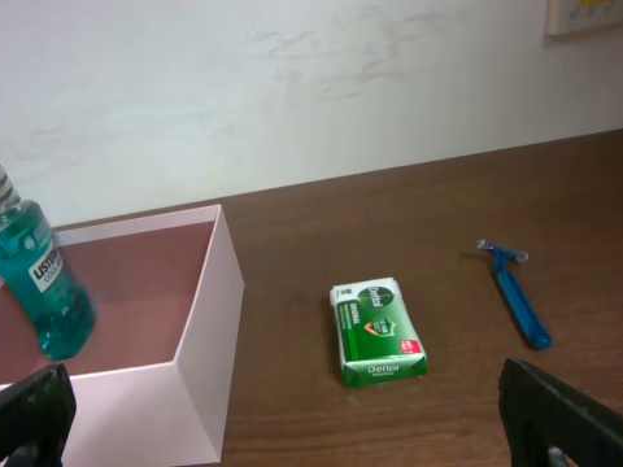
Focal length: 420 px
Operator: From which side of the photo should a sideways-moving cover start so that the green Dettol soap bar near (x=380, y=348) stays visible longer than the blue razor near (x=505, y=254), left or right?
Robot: right
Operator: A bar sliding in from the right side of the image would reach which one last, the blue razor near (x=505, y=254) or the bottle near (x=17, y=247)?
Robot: the bottle
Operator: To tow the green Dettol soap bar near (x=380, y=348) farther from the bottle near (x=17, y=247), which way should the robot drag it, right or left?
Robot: right
